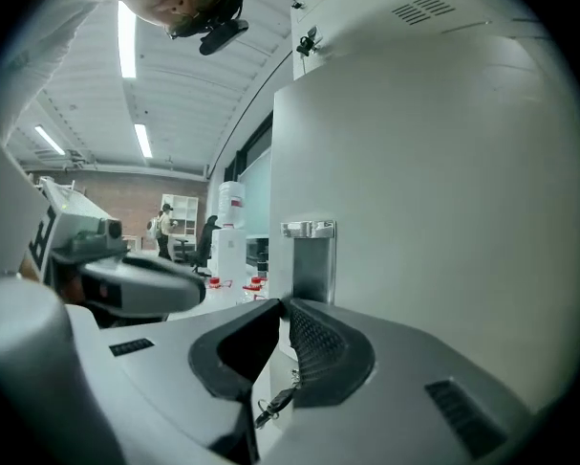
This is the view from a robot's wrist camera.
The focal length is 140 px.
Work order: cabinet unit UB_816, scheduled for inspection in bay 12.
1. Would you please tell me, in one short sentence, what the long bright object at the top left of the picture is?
It is a ceiling light.
2. Check: the spot at column 249, row 213 nearer than 900mm to camera?
no
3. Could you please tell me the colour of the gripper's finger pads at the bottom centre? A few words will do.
Black or dark grey
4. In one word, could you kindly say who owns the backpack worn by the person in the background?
Unknown
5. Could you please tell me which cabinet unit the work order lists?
The work order lists cabinet unit UB_816.
6. Depth reading at the metal latch plate at column 310, row 262 in millimetres?
112mm
7. Is the spot at column 175, row 181 more than 2000mm from where the picture was taken?
yes
